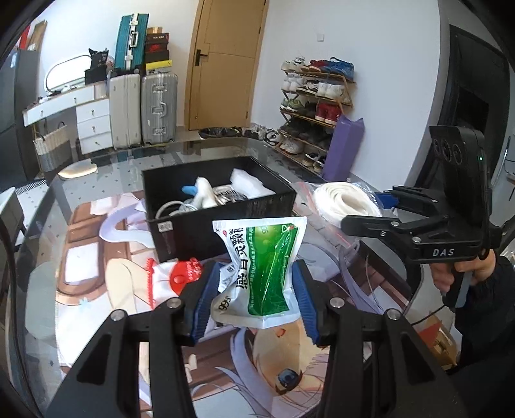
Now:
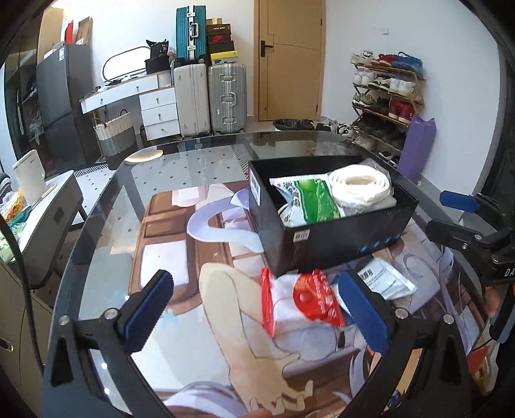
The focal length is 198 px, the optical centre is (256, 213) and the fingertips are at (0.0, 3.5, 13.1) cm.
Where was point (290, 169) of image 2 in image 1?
[180, 174]
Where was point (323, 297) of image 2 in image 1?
[193, 279]
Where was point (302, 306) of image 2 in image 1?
[175, 287]
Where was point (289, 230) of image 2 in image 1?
[151, 222]
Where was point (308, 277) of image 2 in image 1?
[183, 263]
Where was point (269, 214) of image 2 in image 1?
[147, 213]
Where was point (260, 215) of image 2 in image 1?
[147, 215]
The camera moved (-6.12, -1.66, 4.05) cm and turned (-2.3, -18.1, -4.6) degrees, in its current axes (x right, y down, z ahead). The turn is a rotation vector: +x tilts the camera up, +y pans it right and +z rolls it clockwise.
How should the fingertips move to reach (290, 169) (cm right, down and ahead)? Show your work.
Match in image 1: (180, 174)
Lens distortion: too large to triangulate
Estimated depth: about 23.9 cm
Right of the camera = (x - centre x) * depth / focal length = (290 - 256) * 23.9 / 198 = 4.1 cm
Down from the camera = (y - centre y) * depth / focal length = (169 - 213) * 23.9 / 198 = -5.3 cm
From the fingertips = (right, down, depth) - fingertips = (4.1, -5.3, 23.9) - (0.0, 3.5, 13.1) = (4.1, -8.8, 10.8) cm
Is that point where the fingertips would close? no
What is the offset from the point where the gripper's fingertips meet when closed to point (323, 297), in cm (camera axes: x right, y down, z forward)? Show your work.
Match in image 1: (193, 279)
Lens distortion: too large to triangulate
Estimated depth: about 14.6 cm
Right of the camera: about 5.4 cm
Down from the camera: about 6.9 cm
From the fingertips = (right, down, depth) - fingertips = (5.4, 6.9, 14.6) - (0.0, 3.5, 13.1) = (5.4, 3.4, 1.5) cm
Is that point where the fingertips would close? no
